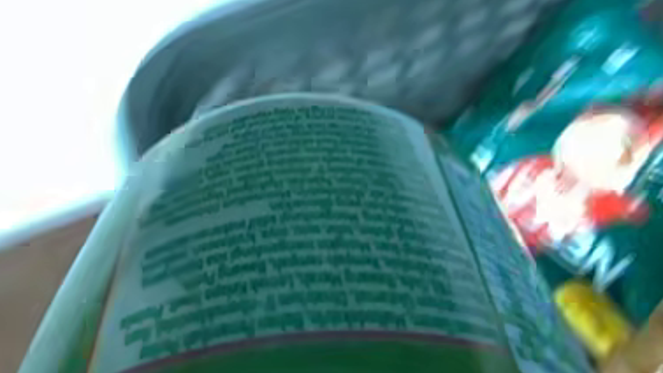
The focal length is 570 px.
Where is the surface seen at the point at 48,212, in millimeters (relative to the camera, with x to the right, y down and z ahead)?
(-309, 28, 613)

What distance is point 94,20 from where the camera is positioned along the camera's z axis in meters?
0.44

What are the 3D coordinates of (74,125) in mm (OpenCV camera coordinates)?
(-242, -57, 529)

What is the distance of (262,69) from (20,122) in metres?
0.28

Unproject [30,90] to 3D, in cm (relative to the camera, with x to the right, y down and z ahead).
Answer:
(-26.1, -8.3, 48.3)

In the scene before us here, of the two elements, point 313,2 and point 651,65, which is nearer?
point 313,2

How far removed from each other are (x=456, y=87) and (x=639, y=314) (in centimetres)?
20.2

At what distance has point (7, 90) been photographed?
476 mm

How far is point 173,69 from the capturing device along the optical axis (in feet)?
1.09

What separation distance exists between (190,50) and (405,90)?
0.16 metres

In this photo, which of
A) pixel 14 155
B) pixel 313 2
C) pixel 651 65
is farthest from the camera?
pixel 14 155

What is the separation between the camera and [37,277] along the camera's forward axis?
598 mm

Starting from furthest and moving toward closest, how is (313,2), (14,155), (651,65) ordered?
(14,155) → (651,65) → (313,2)

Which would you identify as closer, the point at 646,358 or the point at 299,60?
the point at 299,60

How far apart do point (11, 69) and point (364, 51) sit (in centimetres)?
29.6

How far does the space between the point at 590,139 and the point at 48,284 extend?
1.741 feet

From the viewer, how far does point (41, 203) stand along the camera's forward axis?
0.60m

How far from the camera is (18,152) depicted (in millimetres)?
533

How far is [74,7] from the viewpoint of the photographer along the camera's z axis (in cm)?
43.0

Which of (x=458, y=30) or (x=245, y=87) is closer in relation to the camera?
(x=245, y=87)

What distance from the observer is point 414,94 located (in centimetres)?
42.9

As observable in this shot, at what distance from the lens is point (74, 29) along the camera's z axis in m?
0.45
